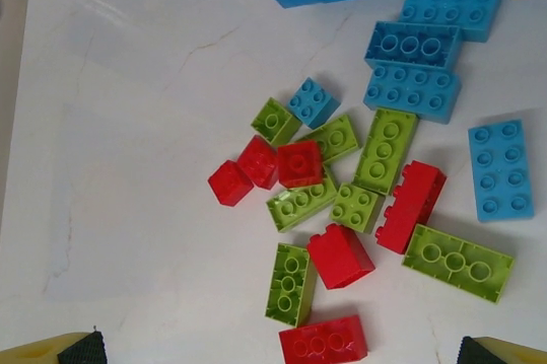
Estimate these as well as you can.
Which way should I slide the crop box to centre the lime green brick at [468, 267], left or right?
Answer: right
To keep a napkin apart from the light blue brick at [497, 145], which side of the photo, left or right, should it be placed on?
Answer: left
For a narrow frame that holds only half the photo, right or left, which half should go in so the light blue brick at [497, 145] is excluded?
Answer: left
